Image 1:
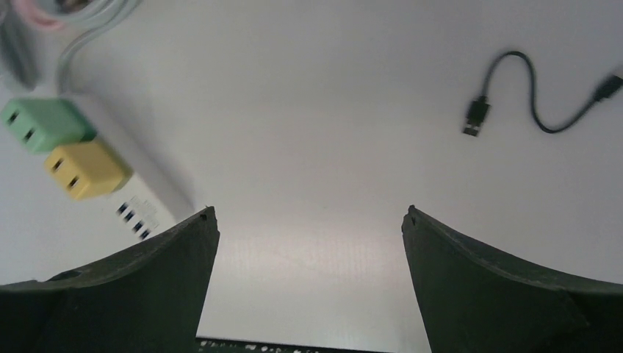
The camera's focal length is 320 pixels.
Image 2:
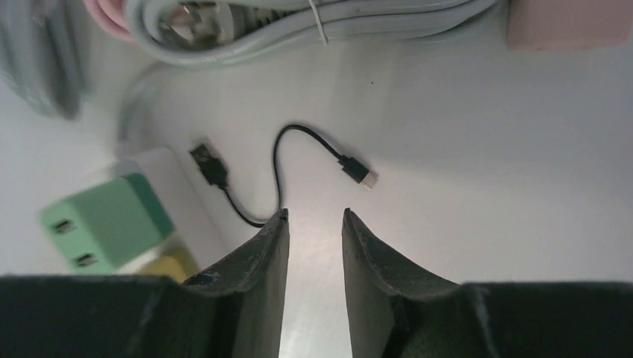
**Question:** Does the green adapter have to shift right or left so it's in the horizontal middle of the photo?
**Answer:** Right

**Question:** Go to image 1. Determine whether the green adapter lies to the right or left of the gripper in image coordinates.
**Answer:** Left

